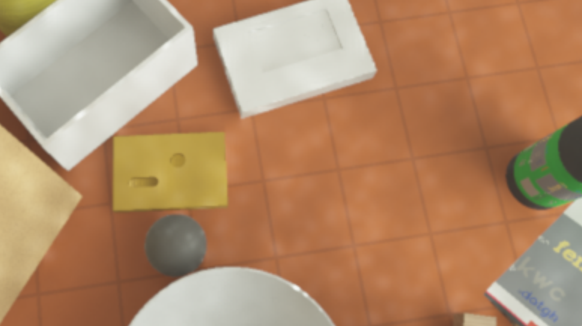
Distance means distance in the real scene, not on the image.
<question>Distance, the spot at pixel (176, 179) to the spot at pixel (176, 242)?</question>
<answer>56mm</answer>
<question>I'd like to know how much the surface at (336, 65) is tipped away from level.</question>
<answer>0 degrees</answer>
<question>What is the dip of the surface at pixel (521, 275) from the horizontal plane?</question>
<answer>21 degrees</answer>
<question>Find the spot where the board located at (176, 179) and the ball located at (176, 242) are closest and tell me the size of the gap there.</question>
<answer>9mm</answer>
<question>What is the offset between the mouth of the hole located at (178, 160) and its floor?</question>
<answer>4mm</answer>
